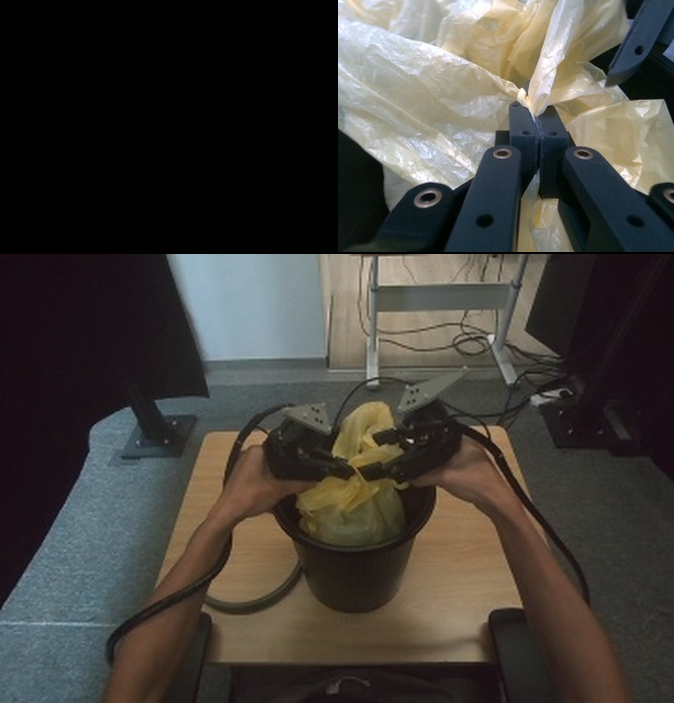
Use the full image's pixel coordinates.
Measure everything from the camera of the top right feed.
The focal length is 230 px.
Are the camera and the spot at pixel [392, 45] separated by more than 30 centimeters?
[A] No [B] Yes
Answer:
A
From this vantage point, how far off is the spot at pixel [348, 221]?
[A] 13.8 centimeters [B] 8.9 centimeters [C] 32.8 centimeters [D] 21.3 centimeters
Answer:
A
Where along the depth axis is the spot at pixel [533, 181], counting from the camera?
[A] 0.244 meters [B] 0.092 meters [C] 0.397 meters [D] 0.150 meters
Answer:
B
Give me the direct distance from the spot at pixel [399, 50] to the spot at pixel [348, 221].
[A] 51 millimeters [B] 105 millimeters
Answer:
B
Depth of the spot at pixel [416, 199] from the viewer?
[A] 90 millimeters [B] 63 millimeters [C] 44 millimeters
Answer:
B
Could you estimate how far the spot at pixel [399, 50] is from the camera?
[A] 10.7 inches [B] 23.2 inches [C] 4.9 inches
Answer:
C
